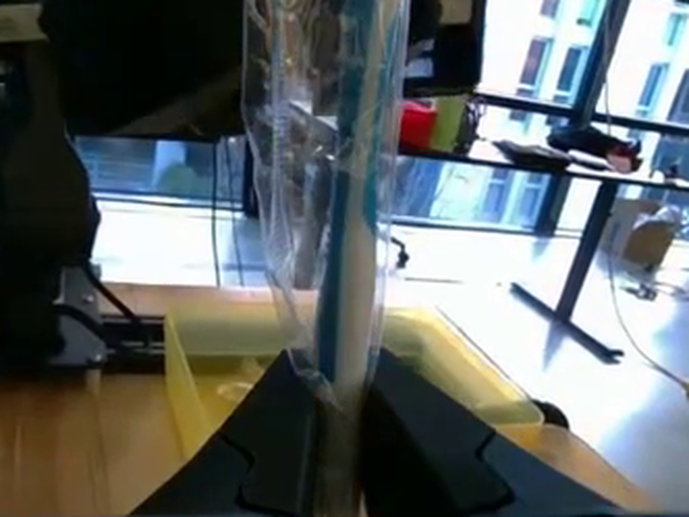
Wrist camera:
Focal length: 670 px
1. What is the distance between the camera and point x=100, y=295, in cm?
roughly 62 cm
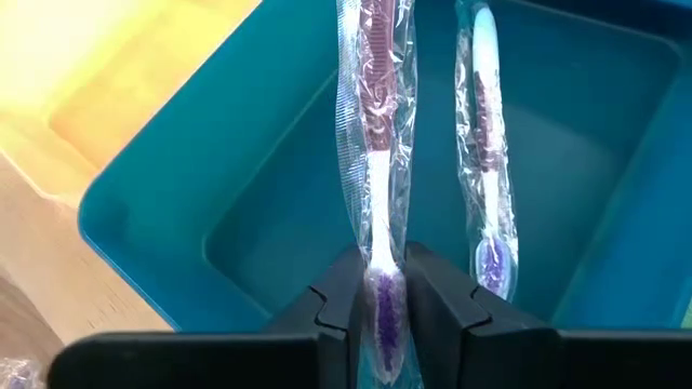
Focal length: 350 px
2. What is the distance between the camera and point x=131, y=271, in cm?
roughly 12 cm
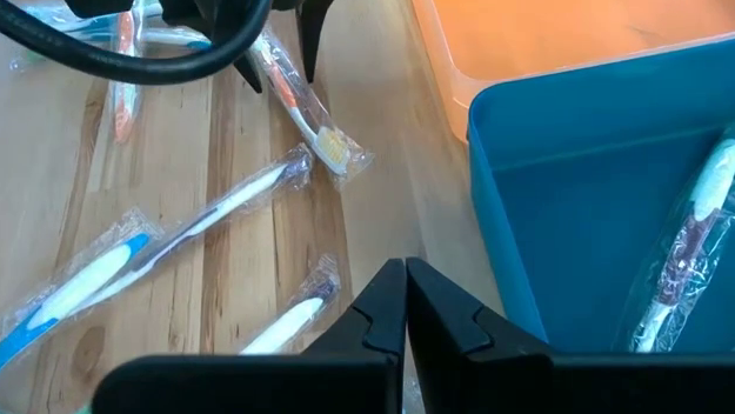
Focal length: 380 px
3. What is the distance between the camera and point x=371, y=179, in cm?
roughly 24 cm
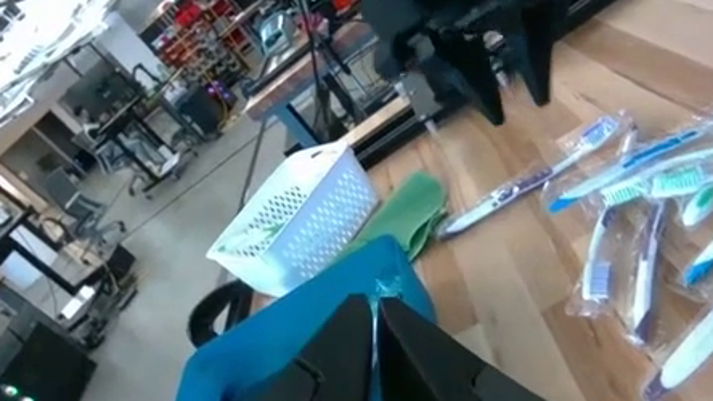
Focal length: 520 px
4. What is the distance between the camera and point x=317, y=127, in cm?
roughly 205 cm
